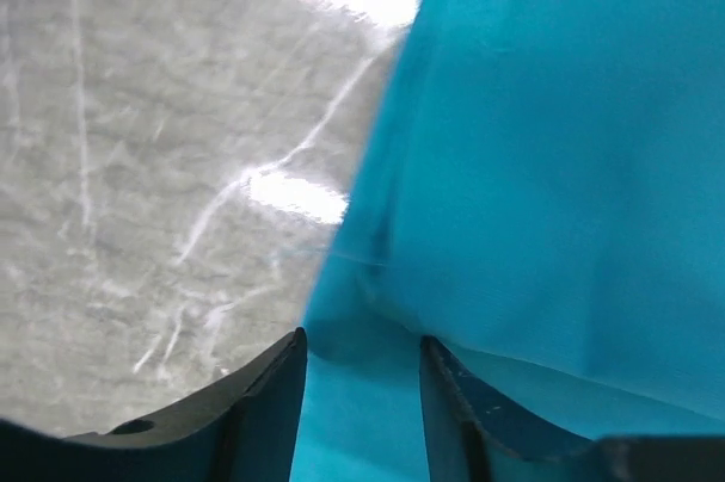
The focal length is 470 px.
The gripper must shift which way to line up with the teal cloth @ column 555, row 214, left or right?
Right for the teal cloth.
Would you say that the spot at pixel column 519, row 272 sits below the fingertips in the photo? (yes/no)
No.
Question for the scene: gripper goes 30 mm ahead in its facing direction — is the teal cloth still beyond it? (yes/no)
No
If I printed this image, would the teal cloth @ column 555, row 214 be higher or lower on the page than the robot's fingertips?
In the image, the teal cloth @ column 555, row 214 appears higher than the robot's fingertips.
